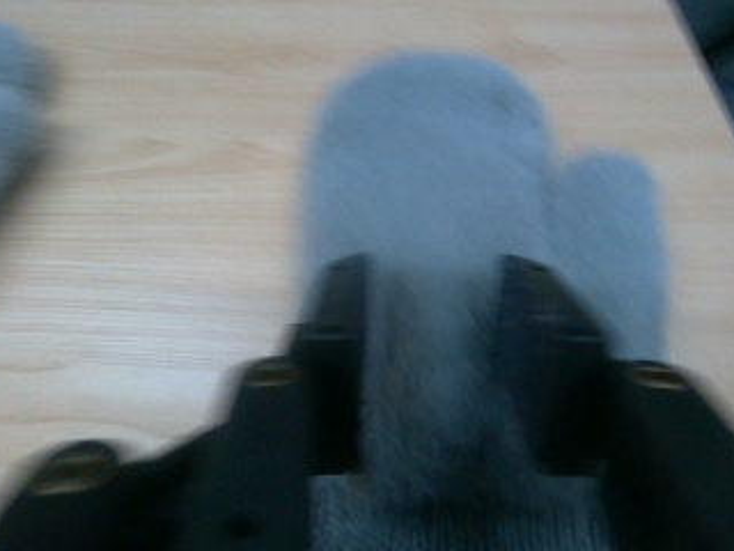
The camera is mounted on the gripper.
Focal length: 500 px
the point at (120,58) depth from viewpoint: 239 mm
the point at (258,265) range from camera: 168 mm
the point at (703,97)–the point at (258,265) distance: 196 mm
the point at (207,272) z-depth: 168 mm
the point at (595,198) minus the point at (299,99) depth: -79 mm
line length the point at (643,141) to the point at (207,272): 171 mm
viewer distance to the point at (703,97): 204 mm
